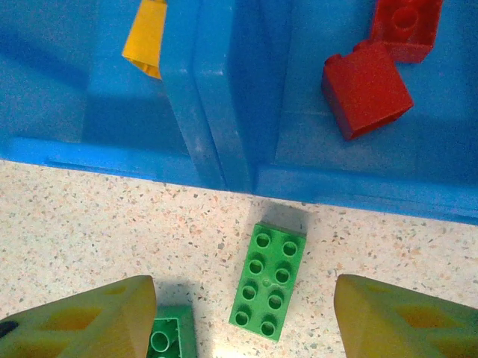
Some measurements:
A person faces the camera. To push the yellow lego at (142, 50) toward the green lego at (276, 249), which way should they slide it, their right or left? left
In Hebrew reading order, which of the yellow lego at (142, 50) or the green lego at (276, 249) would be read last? the yellow lego
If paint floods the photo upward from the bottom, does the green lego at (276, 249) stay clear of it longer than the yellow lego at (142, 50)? no
